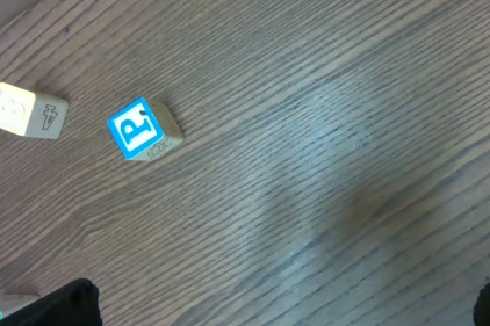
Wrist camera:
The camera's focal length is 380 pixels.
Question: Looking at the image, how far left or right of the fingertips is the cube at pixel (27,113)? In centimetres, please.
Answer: left: 17.7 centimetres

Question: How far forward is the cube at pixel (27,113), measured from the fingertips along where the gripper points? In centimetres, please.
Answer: 16.3 centimetres

